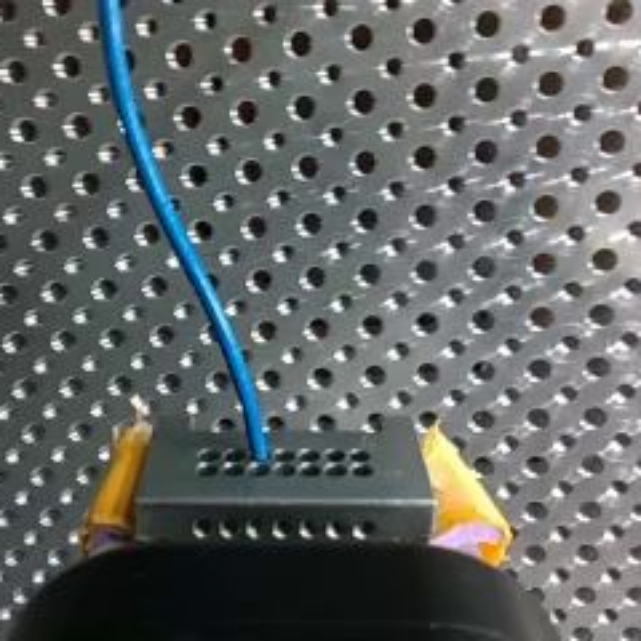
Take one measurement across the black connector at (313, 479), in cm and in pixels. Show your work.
Actual span ≈ 4.0 cm
Edge pixels: (140, 479), (428, 479)
Apparent span = 428 - 140 = 288 px
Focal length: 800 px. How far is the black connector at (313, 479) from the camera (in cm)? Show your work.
Depth = focal length × actual span / apparent span = 800 × 4.0 / 288 = 11.1 cm
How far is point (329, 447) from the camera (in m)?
0.119
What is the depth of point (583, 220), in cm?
27.5
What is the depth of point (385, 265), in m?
0.289
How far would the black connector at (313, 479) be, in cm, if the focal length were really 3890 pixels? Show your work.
Depth = focal length × actual span / apparent span = 3890 × 4.0 / 288 = 54.0 cm
